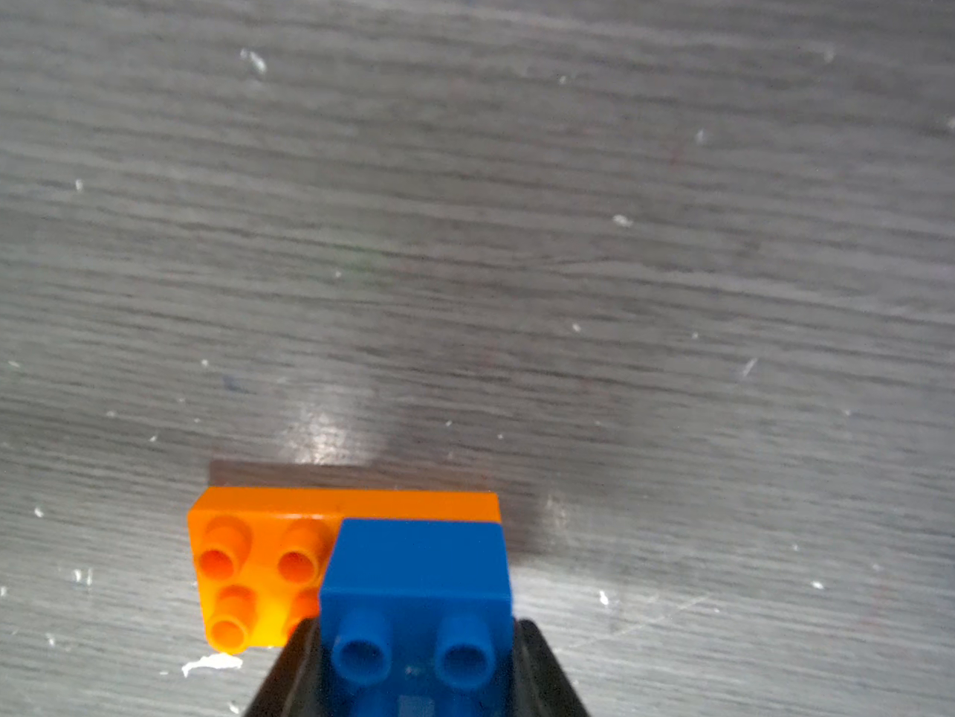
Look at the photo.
gripper to the orange rectangular brick at pixel (257, 564): go left or go right?
Answer: Left
Work out how far the blue square lego brick at pixel (413, 579) is from the camera's viewpoint. Round it.
Answer: About 8 centimetres
Is the orange rectangular brick at pixel (257, 564) higher or lower than the gripper's aim point in the wrist camera, and by what distance? Round it.
Answer: Up: 1 centimetre
In the wrist-mounted camera's picture, how far above or below the tool's aim does the blue square lego brick at pixel (413, 579) appear? Round it.
Answer: Up: 2 centimetres
